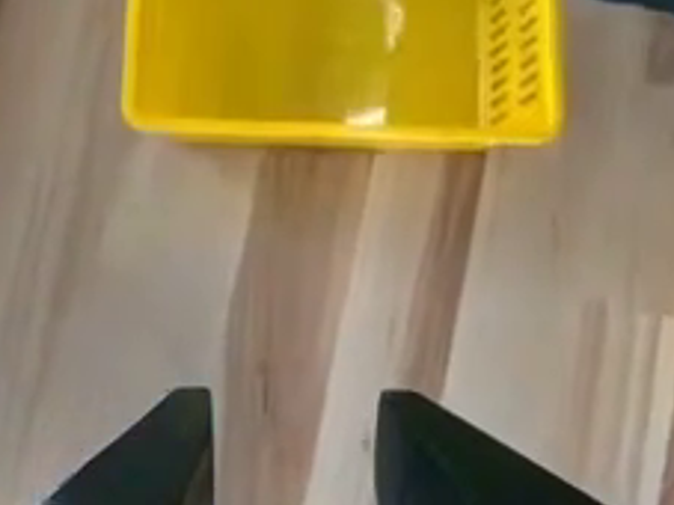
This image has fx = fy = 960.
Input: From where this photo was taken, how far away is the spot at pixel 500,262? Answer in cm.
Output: The depth of the spot at pixel 500,262 is 39.0 centimetres.
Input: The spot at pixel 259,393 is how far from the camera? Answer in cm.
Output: The z-distance from the camera to the spot at pixel 259,393 is 37.2 centimetres.
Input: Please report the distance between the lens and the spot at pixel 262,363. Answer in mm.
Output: The spot at pixel 262,363 is at a depth of 374 millimetres.
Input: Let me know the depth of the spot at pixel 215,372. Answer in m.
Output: The spot at pixel 215,372 sits 0.372 metres from the camera.
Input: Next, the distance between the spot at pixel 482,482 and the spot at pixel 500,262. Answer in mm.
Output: The actual distance between the spot at pixel 482,482 and the spot at pixel 500,262 is close to 313 millimetres.
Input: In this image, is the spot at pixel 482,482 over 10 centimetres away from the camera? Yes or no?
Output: no
